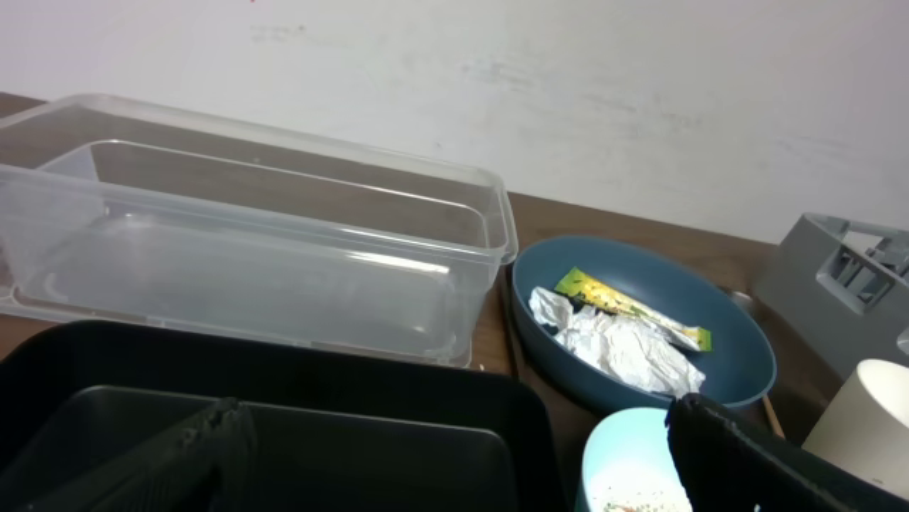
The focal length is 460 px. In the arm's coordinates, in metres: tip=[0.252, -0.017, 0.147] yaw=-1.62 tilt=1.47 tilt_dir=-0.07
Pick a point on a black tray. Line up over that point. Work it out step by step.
Black tray: at (392, 435)
Going straight down, the gripper lands: below the image
Gap right in the image ≈ -0.001 m
Gap up in the image ≈ 0.112 m
Image right, in the arm's axes = (cos(yaw), sin(yaw)) = (cos(-1.62), sin(-1.62)) = (-0.049, -0.999)
Image up, in the arm's axes = (-sin(yaw), cos(yaw)) = (0.999, -0.049)
Move = gap right · image right + gap up · image up = -0.001 · (-0.049, -0.999) + 0.112 · (0.999, -0.049) = (0.112, -0.004) m
New position = tip + move = (0.252, -0.017) + (0.112, -0.004) = (0.364, -0.021) m
Distance to move = √(0.112² + (-0.004)²) = 0.112 m
Already lined up (within 0.02 m)? 0.112 ≥ 0.02, so no
